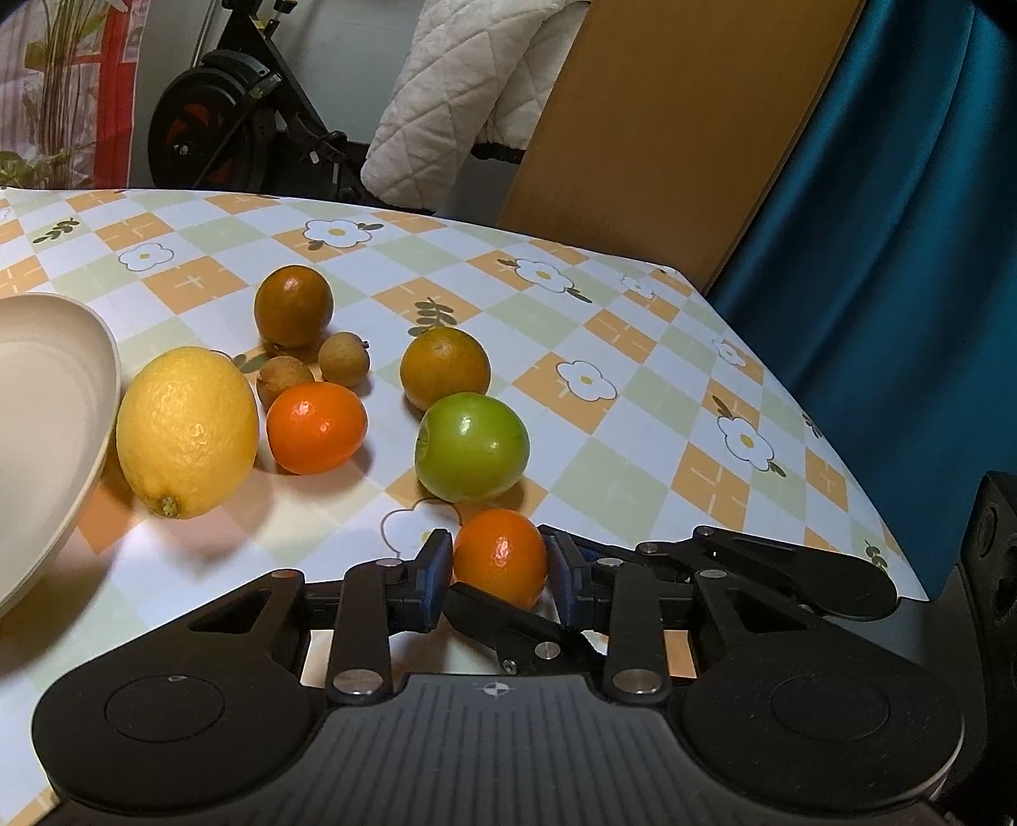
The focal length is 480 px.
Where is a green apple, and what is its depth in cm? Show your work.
Pixel: (471, 440)
Opposite edges: (416, 447), (529, 447)
Span in the image = 529 - 416 = 113 px
True span ≈ 4.6 cm
Distance = focal length * true span / span in the image = 480 * 4.6 / 113 = 19.5 cm
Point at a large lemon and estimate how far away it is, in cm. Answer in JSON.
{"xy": [189, 414], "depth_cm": 13.2}
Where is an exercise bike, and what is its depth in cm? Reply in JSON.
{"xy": [213, 130], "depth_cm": 82.8}
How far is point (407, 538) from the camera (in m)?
0.186
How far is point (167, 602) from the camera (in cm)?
12.9
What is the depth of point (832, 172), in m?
0.426
